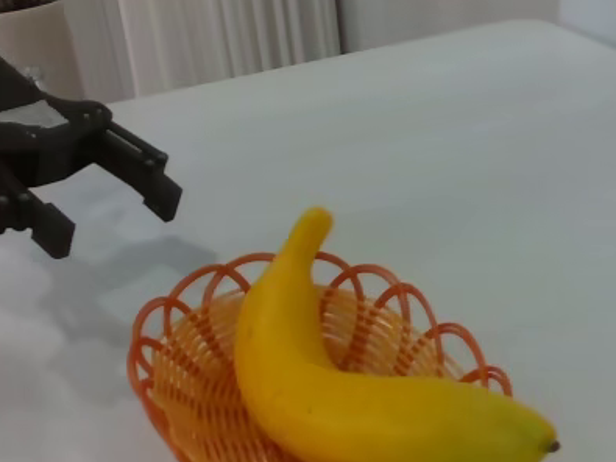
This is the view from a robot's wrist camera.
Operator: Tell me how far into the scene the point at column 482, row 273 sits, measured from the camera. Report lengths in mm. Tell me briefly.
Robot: Estimated at 473 mm.
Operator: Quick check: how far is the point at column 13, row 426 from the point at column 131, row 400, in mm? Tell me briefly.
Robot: About 51 mm apart.
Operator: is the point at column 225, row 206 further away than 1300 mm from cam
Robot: no
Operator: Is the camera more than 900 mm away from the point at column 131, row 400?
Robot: no
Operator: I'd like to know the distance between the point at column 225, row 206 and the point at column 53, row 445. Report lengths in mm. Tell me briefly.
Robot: About 224 mm.
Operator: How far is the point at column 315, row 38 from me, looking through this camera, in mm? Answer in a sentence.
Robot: I'd say 1561 mm.
